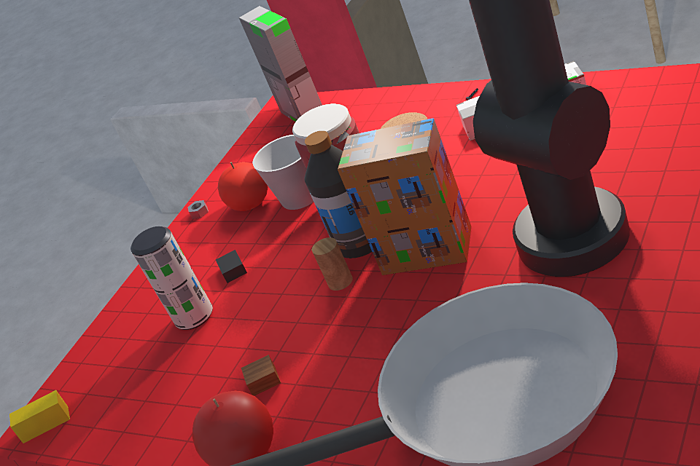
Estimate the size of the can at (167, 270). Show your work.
Physical size ~ 14.0 cm
Endpoints: (144, 230), (200, 325)
Size in the image = sqrt((200 - 144)**2 + (325 - 230)**2) = 110 px
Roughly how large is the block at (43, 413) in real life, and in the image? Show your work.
Physical size ~ 6.7 cm
Endpoints: (13, 430), (64, 403)
Size in the image = sqrt((64 - 13)**2 + (430 - 403)**2) = 58 px
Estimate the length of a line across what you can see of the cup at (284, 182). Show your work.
Physical size ~ 10.3 cm
Endpoints: (270, 142), (294, 209)
Size in the image = sqrt((294 - 270)**2 + (209 - 142)**2) = 71 px
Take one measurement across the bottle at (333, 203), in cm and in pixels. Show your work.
Physical size ~ 17.0 cm
Endpoints: (313, 133), (350, 258)
Size in the image = sqrt((350 - 313)**2 + (258 - 133)**2) = 130 px
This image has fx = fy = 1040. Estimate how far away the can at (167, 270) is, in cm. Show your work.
Distance from the camera = focal length * physical size / size in the image = 1040 * 14.0 / 110 = 132.4 cm
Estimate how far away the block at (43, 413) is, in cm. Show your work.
Distance from the camera = focal length * physical size / size in the image = 1040 * 6.7 / 58 = 120.1 cm
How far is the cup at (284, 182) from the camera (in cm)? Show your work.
Distance from the camera = focal length * physical size / size in the image = 1040 * 10.3 / 71 = 150.9 cm
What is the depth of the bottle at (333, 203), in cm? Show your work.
Distance from the camera = focal length * physical size / size in the image = 1040 * 17.0 / 130 = 136.0 cm
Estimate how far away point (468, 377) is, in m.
1.077
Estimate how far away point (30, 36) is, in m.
5.030
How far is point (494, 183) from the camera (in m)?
1.339
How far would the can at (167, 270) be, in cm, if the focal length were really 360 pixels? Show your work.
Distance from the camera = focal length * physical size / size in the image = 360 * 14.0 / 110 = 45.8 cm
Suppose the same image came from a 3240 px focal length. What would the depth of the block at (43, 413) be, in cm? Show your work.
Distance from the camera = focal length * physical size / size in the image = 3240 * 6.7 / 58 = 374.3 cm
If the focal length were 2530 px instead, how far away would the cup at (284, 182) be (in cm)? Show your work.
Distance from the camera = focal length * physical size / size in the image = 2530 * 10.3 / 71 = 367.0 cm
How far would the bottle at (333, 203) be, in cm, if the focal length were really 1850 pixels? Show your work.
Distance from the camera = focal length * physical size / size in the image = 1850 * 17.0 / 130 = 241.9 cm
